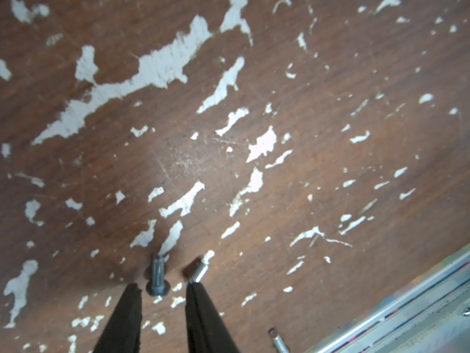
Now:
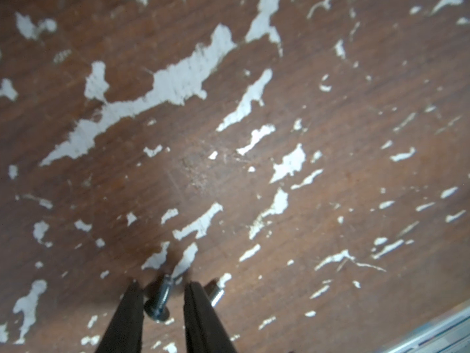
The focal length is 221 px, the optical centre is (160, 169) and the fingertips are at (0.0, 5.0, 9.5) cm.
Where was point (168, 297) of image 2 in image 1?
[158, 275]
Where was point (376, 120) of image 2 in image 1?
[335, 105]
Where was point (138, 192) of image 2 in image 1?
[126, 171]
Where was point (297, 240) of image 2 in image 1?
[272, 217]
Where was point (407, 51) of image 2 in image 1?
[357, 45]
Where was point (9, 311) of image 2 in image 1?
out of view
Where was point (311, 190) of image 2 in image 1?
[283, 169]
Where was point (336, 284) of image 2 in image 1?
[309, 260]
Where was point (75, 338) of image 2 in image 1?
[65, 320]
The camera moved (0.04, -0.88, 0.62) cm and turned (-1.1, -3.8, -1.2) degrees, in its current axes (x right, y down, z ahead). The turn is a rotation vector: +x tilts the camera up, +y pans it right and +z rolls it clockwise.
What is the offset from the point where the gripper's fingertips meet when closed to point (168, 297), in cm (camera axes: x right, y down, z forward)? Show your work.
Match in image 1: (158, 275)
Lens distortion: small
Corrected for the turn = (158, 275) rotated by (1.1, 3.8, 1.2) degrees = (170, 270)
Shift in y = 270 − 297 = -27 px
Pixels from centre = 270 − 169 = 101 px
Depth = (focal length × move down − pixels from centre × move ahead) ÷ shift = (221 × (-0.88) − 101 × 0.62) ÷ (-27) = (-194.48 − 62.62) ÷ (-27) = -257.1 ÷ (-27) = 9.5 cm
Right of the camera ≈ 0.3 cm
Down from the camera ≈ 5.2 cm
From the fingertips = (right, down, depth) − fingertips = (0.3, 5.2, 9.5) − (0.0, 5.0, 9.5) = (0.3, 0.2, 0.0) cm
Between the fingers? yes
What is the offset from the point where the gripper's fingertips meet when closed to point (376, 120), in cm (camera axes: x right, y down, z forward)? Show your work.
Match in image 1: (335, 105)
Lens distortion: small
Corrected for the turn = (335, 105) rotated by (1.1, 3.8, 1.2) degrees = (363, 101)
Shift in y = 101 − 120 = -19 px
Pixels from centre = 101 − 169 = -68 px
Depth = (focal length × move down − pixels from centre × move ahead) ÷ shift = (221 × (-0.88) − (-68) × 0.62) ÷ (-19) = (-194.48 − (-42.16)) ÷ (-19) = -152.32 ÷ (-19) = 8.0 cm
Right of the camera = (x − centre x) × depth ÷ focal length = (376 − 160) × 8.0 ÷ 221 = 7.8 cm
Down from the camera = (y − centre y) × depth ÷ focal length = (120 − 169) × 8.0 ÷ 221 = -1.8 cm
From the fingertips = (right, down, depth) − fingertips = (7.8, -1.8, 8.0) − (0.0, 5.0, 9.5) = (7.8, -6.8, -1.5) cm
Between the fingers? no
